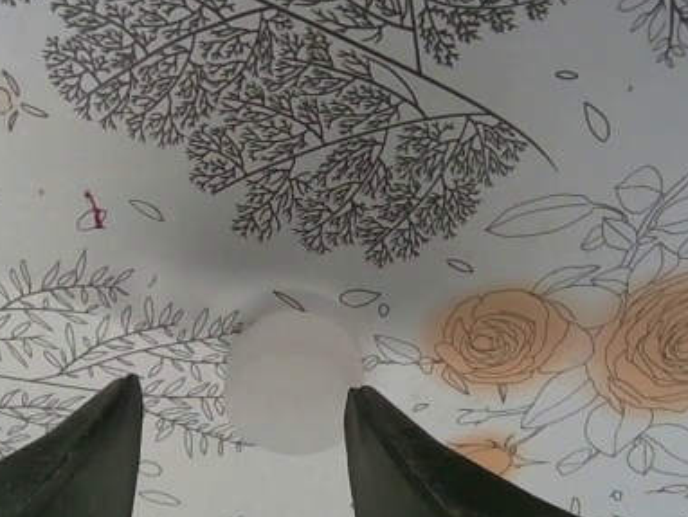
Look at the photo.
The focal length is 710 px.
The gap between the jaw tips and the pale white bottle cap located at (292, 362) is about 17 mm.
